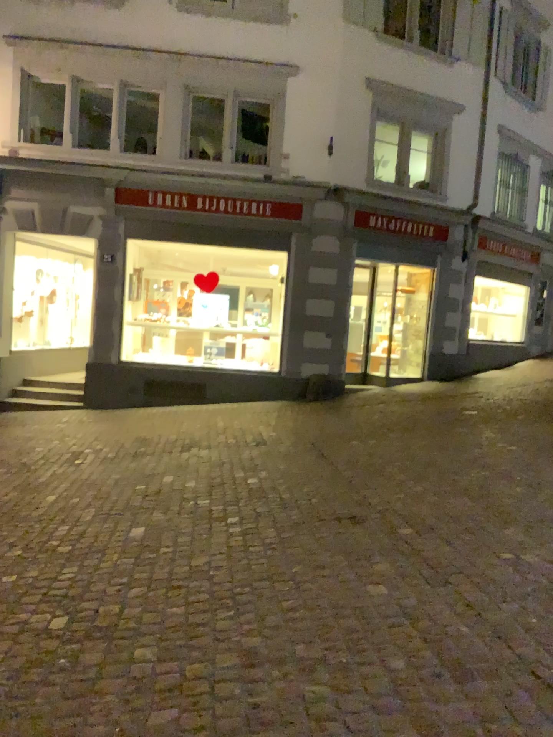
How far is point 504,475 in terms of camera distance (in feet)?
16.3

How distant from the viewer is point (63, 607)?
2.91 metres

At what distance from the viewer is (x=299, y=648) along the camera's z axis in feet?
8.03

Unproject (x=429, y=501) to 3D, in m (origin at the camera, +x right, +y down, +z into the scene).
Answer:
(1.09, 1.00, 4.37)

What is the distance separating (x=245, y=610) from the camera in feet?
9.20

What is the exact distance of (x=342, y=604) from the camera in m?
2.81

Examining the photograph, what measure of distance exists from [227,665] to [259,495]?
2321 mm

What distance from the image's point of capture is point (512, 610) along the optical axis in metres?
2.67

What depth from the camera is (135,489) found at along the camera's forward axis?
4.82 meters

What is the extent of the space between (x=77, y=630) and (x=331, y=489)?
97.0 inches

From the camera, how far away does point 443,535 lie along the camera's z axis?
144 inches

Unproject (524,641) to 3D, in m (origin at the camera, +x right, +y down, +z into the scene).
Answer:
(0.98, 1.11, 2.41)

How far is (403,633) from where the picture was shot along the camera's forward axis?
2.52 meters

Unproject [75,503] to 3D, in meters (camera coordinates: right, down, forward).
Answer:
(-1.47, 1.05, 4.50)

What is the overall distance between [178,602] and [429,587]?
3.94 ft
